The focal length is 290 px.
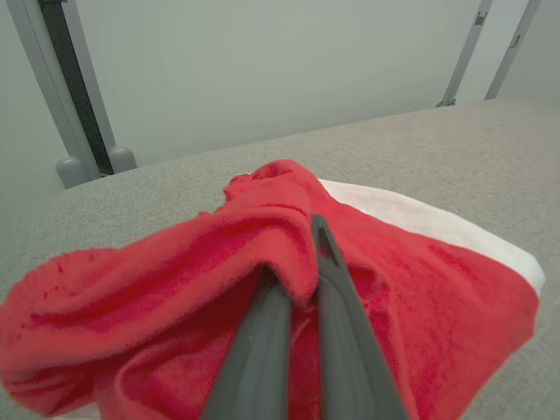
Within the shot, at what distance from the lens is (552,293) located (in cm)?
16.9

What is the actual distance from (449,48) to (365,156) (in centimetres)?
83.2

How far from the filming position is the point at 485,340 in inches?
4.41

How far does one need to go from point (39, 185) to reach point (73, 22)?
26.8 cm

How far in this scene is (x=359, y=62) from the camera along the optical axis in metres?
0.697

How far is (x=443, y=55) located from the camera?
2.771ft

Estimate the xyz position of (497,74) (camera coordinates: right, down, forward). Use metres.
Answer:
(0.705, -0.443, 0.839)

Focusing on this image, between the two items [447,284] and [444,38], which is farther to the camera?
[444,38]

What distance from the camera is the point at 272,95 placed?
63.2 cm

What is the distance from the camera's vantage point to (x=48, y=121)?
0.459m

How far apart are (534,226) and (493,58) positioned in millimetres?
918

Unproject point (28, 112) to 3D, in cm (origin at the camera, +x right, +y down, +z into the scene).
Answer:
(-37.2, -14.4, 43.9)

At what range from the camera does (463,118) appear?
0.425 metres

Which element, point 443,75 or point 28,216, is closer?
point 28,216

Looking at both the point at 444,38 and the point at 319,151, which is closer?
the point at 319,151

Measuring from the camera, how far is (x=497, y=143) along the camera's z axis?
341 mm

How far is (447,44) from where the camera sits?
82.9 cm

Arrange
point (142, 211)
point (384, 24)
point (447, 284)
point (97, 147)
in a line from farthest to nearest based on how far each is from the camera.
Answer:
point (384, 24), point (97, 147), point (142, 211), point (447, 284)

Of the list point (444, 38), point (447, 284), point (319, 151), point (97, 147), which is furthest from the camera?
point (444, 38)

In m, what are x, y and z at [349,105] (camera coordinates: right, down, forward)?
(0.191, -0.291, 0.770)

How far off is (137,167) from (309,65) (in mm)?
422

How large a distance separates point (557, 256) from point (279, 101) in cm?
58.0

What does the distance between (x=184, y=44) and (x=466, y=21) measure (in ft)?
2.834
